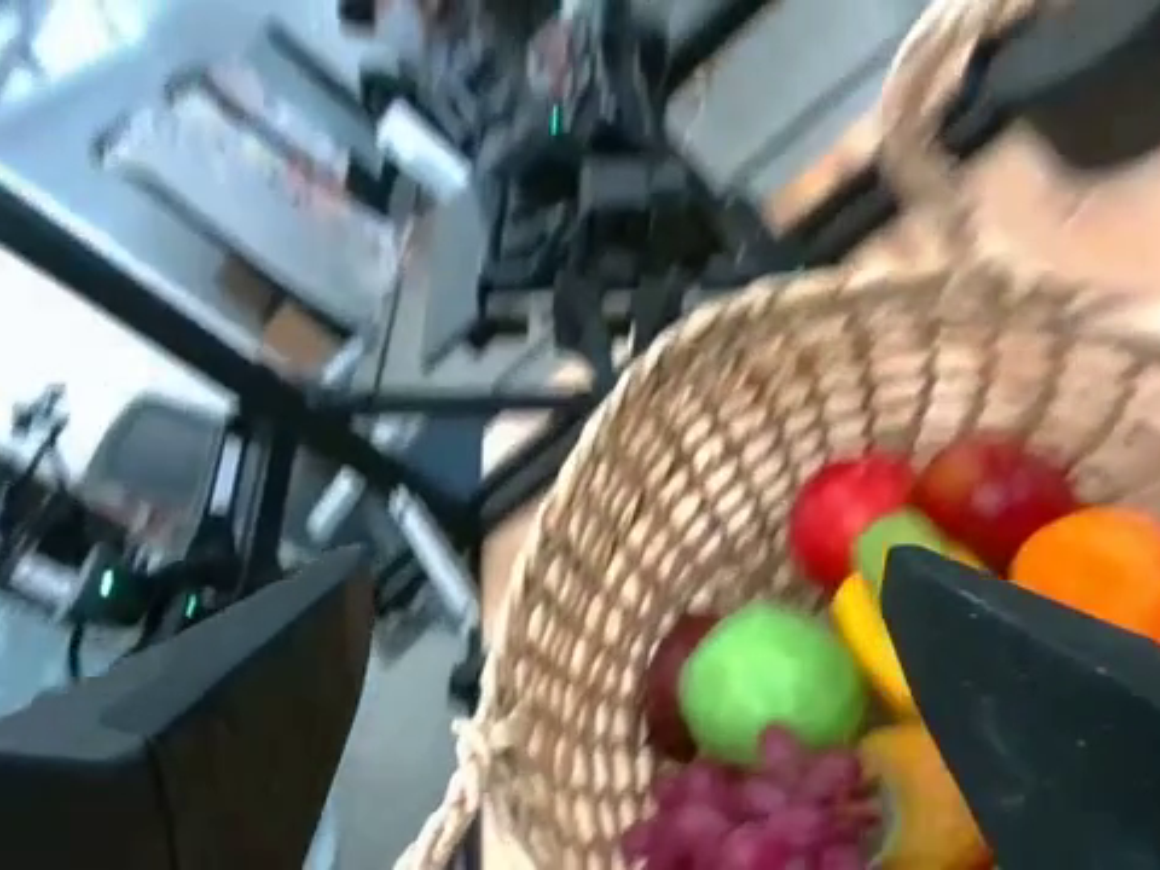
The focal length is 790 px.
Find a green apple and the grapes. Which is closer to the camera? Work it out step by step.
Green apple: pixel (772, 682), depth ~ 33.6 cm
Grapes: pixel (752, 810), depth ~ 29.6 cm
Comparison: 29.6 < 33.6
Closer: grapes
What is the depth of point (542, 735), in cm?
36.1
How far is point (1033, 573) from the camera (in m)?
0.33
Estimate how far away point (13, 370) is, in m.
4.12
